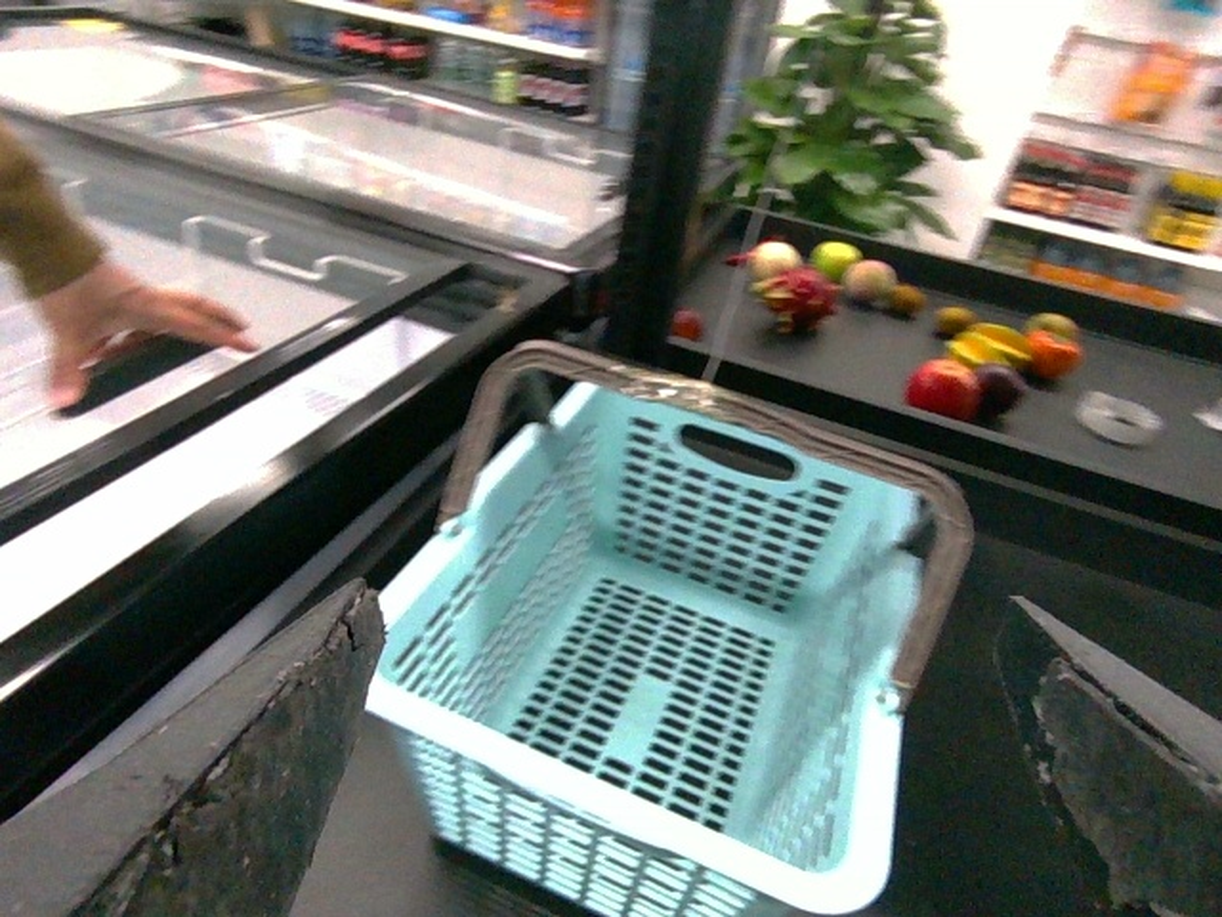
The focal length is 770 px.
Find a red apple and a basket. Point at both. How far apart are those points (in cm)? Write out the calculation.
Red apple: at (944, 386), depth ≈ 106.3 cm
Basket: at (663, 621), depth ≈ 69.5 cm
Gap in the image plane ≈ 49.0 cm
Depth gap = 106.3 - 69.5 = 36.8 cm
Total distance = √(gap in the image plane² + depth gap²) = √(49.0² + 36.8²) = 61.3 cm
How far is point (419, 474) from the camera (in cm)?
71.3
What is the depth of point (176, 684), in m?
0.49
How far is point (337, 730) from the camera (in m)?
0.09
